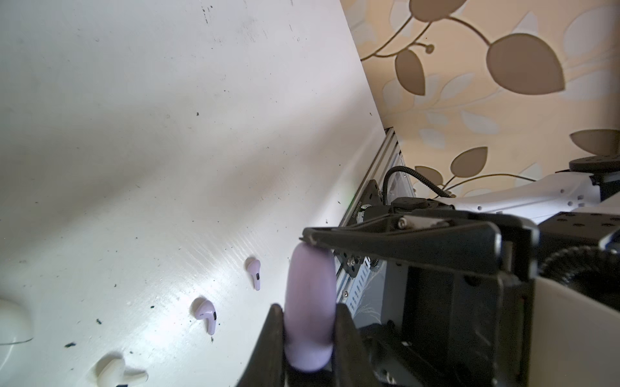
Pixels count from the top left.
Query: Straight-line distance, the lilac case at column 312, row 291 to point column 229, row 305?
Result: 18.4 cm
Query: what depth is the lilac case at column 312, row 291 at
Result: 8.1 cm
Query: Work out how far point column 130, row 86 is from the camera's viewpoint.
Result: 18.0 cm
